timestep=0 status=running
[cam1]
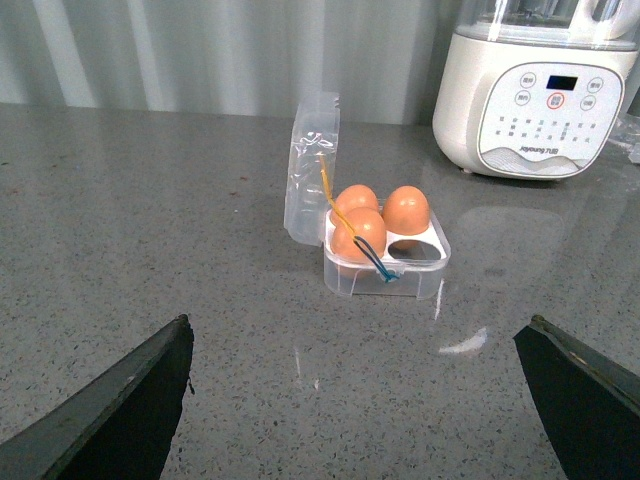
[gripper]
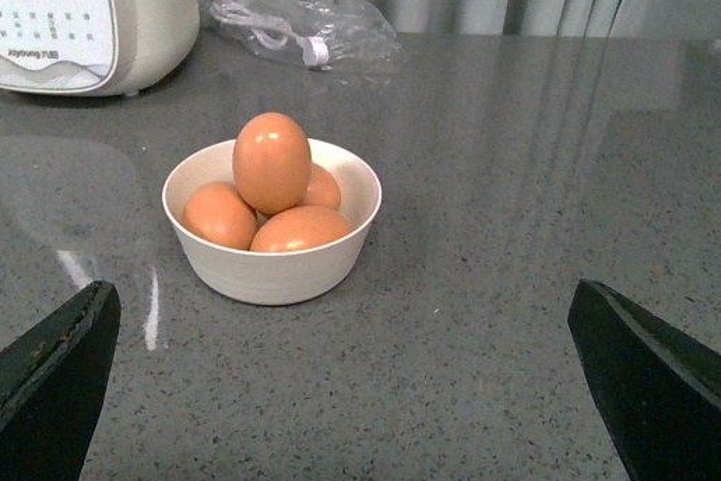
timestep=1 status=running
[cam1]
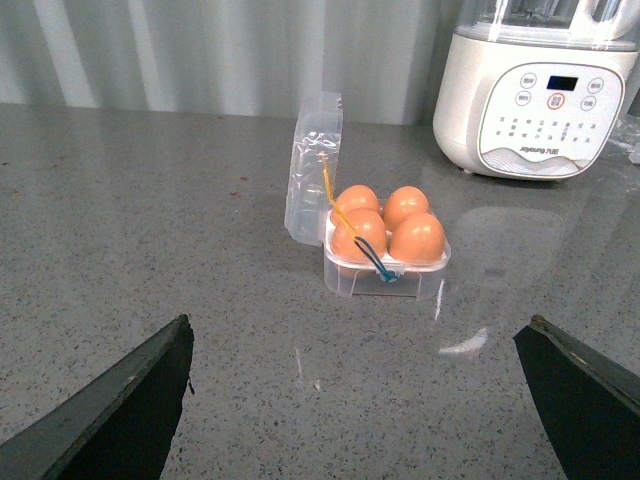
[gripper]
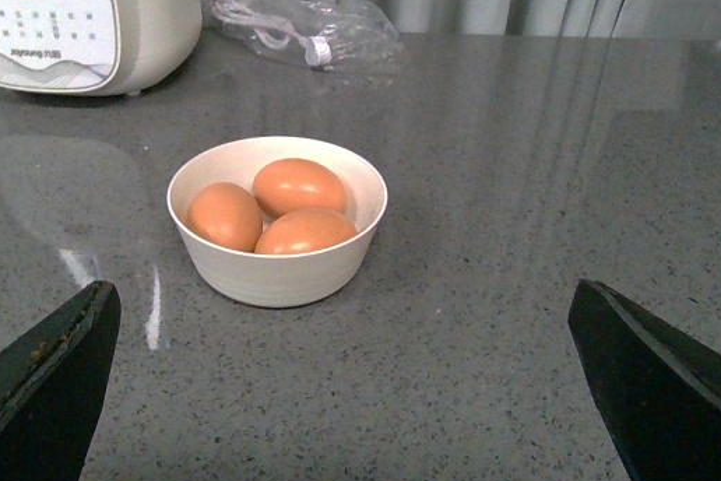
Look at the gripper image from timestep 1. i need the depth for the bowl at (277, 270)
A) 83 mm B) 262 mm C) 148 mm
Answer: B) 262 mm
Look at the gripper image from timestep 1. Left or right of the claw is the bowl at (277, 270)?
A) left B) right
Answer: A) left
